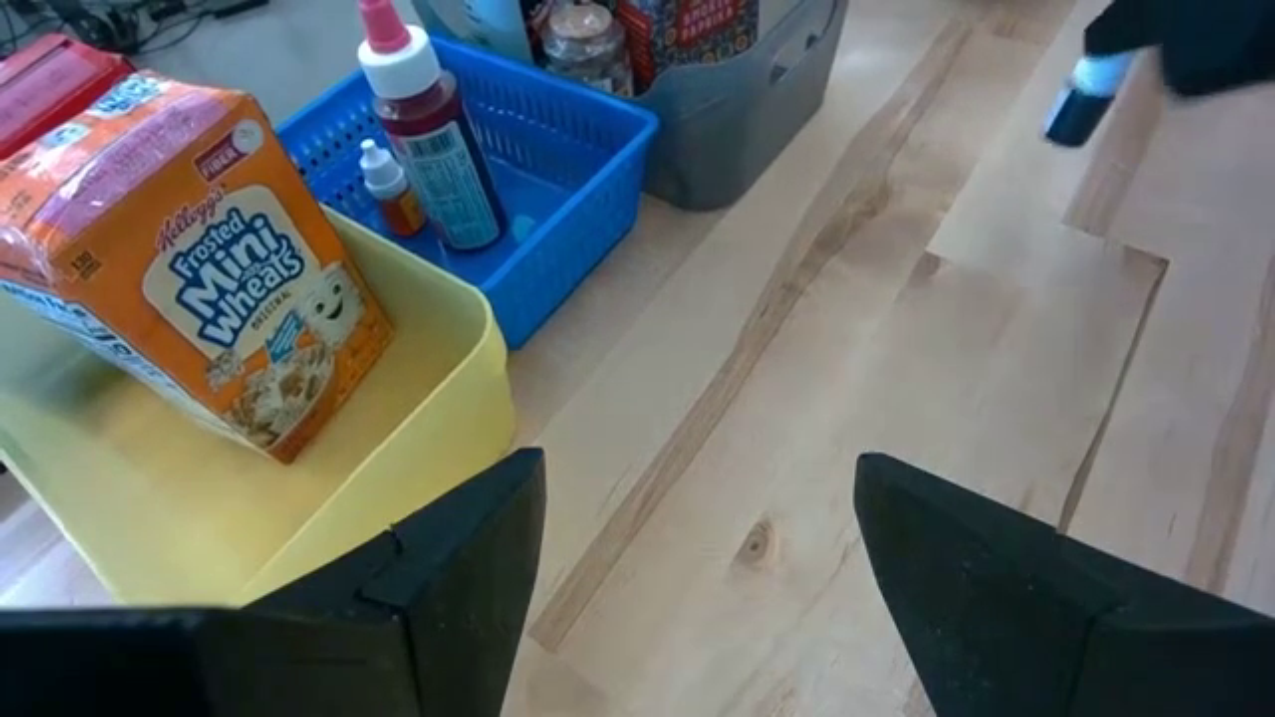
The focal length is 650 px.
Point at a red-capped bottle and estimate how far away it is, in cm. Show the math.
Location: (419, 108)
Edges: (388, 136), (461, 109)
Size in pixels = sqrt((461 - 388)**2 + (136 - 109)**2) = 78 px
True size ~ 3.1 cm
Distance from the camera = focal length * true size / size in pixels = 650 * 3.1 / 78 = 25.8 cm
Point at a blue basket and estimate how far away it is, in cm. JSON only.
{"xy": [564, 138], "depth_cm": 29.9}
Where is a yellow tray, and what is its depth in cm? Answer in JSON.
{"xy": [196, 520], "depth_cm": 24.7}
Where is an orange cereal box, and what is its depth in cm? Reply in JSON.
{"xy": [174, 255], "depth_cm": 18.4}
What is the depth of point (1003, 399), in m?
0.241
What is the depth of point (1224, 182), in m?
0.287
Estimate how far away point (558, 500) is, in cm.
23.8
